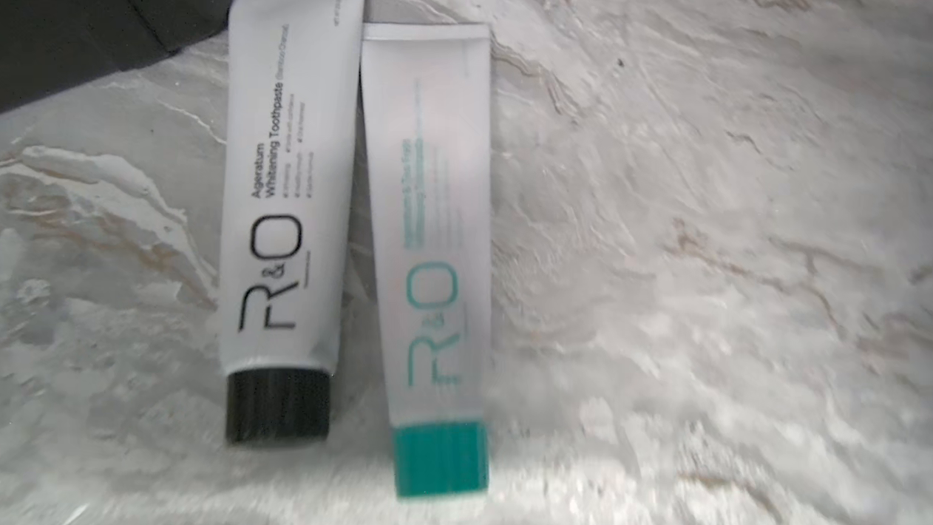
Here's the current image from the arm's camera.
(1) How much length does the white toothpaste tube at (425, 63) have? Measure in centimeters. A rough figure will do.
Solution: 16 cm
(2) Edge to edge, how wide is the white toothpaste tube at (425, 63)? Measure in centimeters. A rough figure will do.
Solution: 4 cm
